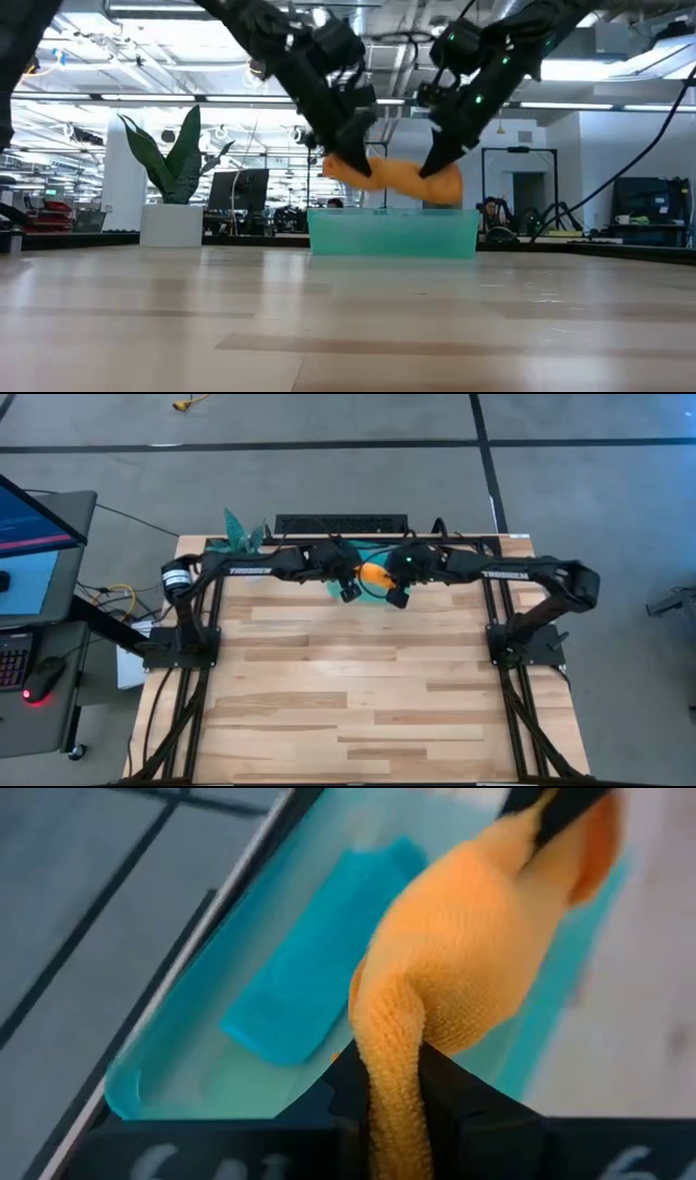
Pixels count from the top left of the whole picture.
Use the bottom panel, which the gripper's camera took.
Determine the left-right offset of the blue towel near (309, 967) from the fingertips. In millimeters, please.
left 38
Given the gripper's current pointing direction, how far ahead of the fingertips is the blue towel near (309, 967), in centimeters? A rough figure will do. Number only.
13
